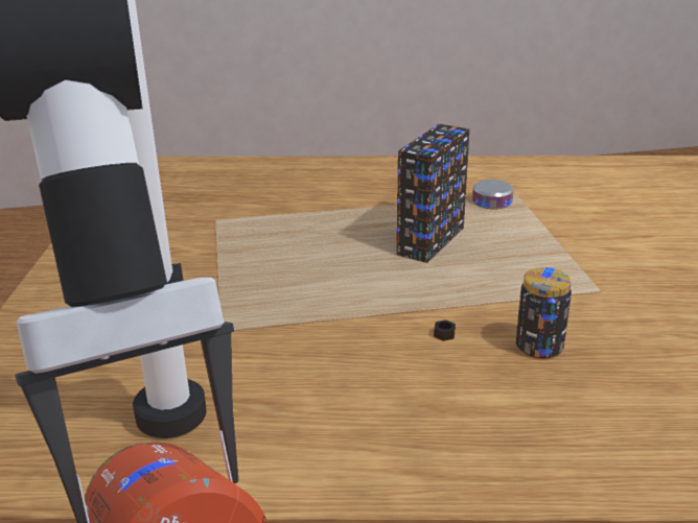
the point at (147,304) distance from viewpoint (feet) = 1.5
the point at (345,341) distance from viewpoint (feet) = 4.1
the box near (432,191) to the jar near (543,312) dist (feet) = 1.1
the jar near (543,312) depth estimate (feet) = 3.8
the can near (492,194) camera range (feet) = 5.4
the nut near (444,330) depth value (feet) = 4.0
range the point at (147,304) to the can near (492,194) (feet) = 4.1
